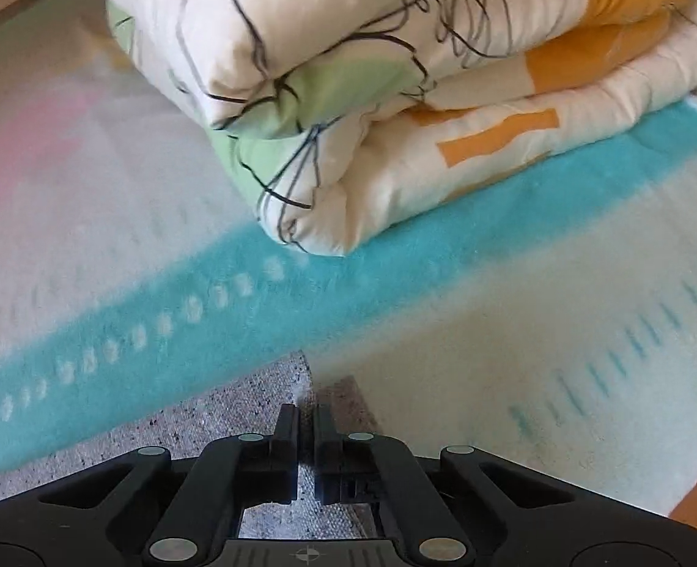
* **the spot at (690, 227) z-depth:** 0.257 meters
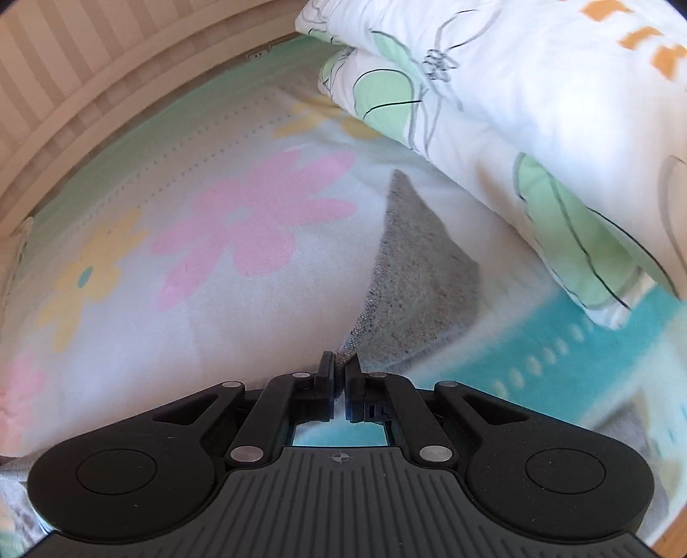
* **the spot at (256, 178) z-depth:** 0.438 meters
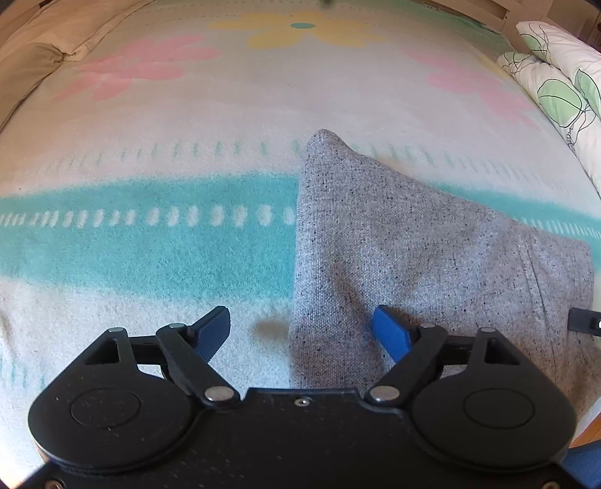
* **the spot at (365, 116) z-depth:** 0.279 meters
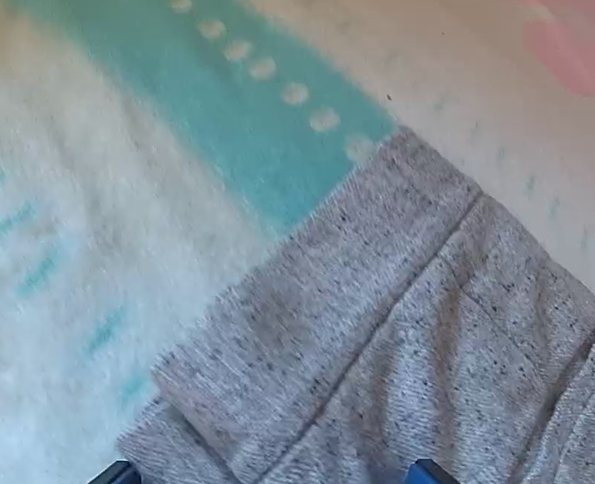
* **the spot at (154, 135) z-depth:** 0.189 meters
